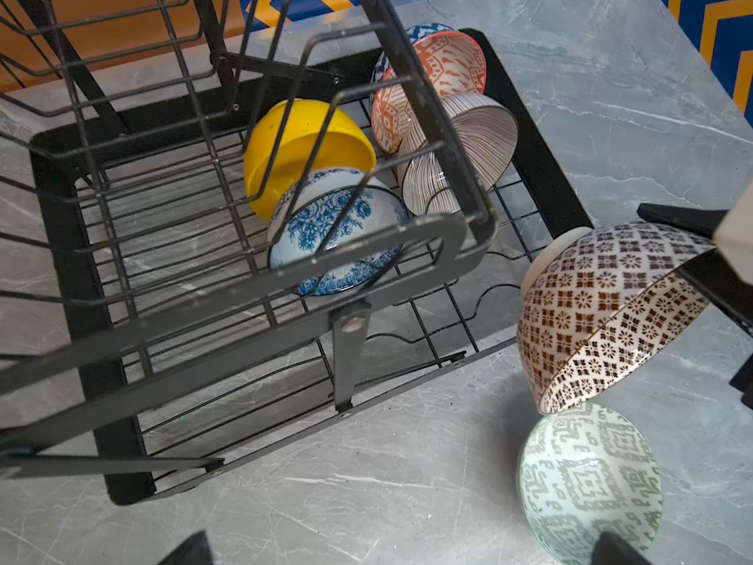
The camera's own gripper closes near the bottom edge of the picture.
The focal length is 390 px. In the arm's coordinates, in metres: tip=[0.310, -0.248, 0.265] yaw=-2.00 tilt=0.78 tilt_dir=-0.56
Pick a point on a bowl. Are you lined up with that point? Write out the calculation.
Bowl: at (603, 311)
Going straight down, the gripper lands at: (363, 493)
Gap right in the picture ≈ 0.091 m
Gap up in the picture ≈ 0.078 m
Picture right, in the arm's axes = (cos(yaw), sin(yaw)) = (cos(-2.00), sin(-2.00)) = (-0.416, -0.909)
Picture up, in the arm's axes = (-sin(yaw), cos(yaw)) = (0.909, -0.416)
Move = gap right × picture right + gap up × picture up = 0.091 × (-0.416, -0.909) + 0.078 × (0.909, -0.416) = (0.033, -0.115) m
Goal = tip + move = (0.310, -0.248) + (0.033, -0.115) = (0.343, -0.363) m
Length of the move = √(0.033² + (-0.115)²) = 0.120 m
Lined up (within 0.02 m)? 0.120 ≥ 0.02, so no
